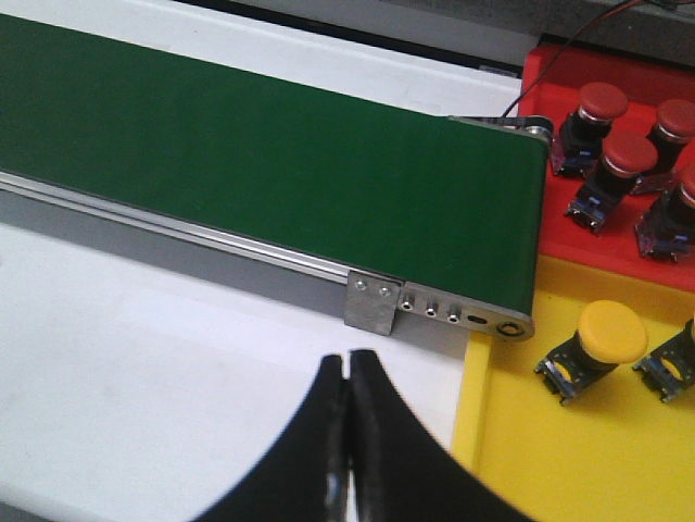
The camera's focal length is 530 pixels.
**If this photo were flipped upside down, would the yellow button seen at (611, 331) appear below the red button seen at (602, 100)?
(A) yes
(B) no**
(B)

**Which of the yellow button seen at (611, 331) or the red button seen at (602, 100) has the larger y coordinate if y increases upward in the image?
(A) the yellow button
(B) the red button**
(B)

